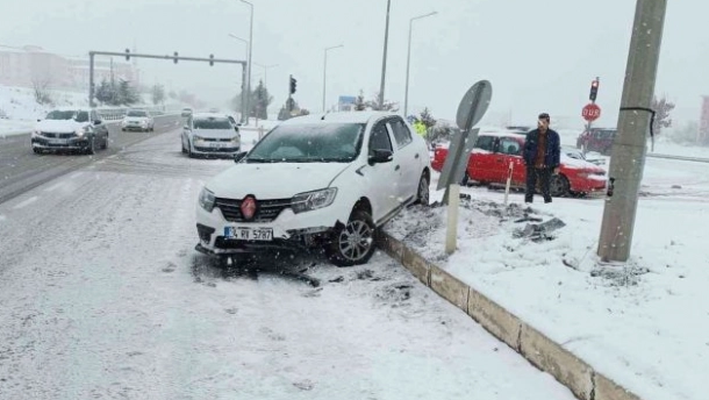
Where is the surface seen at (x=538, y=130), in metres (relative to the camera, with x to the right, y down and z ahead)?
(3.02, -1.13, 10.04)

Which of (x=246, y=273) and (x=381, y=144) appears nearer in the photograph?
(x=246, y=273)

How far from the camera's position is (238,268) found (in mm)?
6517

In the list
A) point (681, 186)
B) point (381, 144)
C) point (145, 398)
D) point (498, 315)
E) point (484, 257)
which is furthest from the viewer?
point (681, 186)

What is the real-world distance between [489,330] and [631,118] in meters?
2.14

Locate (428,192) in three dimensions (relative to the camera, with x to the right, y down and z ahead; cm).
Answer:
(117, -12, 964)

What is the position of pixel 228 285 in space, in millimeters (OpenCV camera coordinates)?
(-1228, 832, 5861)

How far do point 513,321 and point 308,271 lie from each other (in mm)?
2555

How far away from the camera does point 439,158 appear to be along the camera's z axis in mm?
17015

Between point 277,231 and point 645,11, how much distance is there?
3.80m

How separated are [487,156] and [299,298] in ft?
34.9

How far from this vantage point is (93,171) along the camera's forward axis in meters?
14.7

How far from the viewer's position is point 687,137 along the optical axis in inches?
2988

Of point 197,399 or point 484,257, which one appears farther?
point 484,257

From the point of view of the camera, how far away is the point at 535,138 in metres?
10.1

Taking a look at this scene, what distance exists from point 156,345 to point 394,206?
13.9 feet

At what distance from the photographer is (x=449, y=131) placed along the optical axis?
36.0 m

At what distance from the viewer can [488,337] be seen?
15.5ft

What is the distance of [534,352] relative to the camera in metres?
4.24

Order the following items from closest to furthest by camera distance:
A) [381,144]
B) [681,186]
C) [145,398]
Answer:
[145,398] → [381,144] → [681,186]

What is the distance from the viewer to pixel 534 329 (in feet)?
14.0

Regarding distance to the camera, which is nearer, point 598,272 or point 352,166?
point 598,272

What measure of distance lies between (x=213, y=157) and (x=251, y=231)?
15425 millimetres
